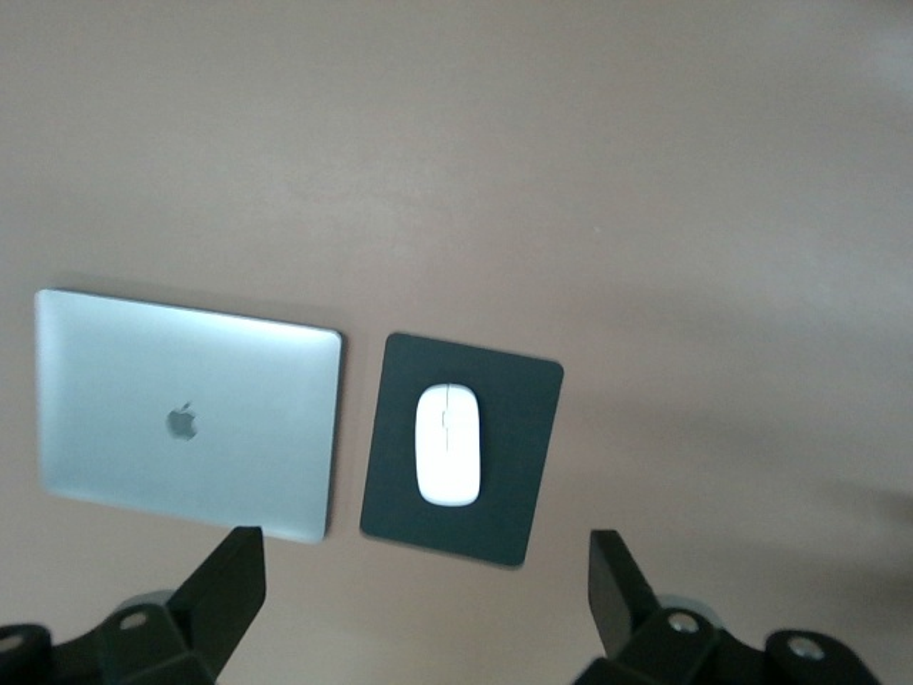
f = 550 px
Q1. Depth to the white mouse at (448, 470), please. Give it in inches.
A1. It's roughly 19.5 inches from the lens.

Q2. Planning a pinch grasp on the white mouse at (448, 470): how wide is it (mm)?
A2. Close to 56 millimeters.

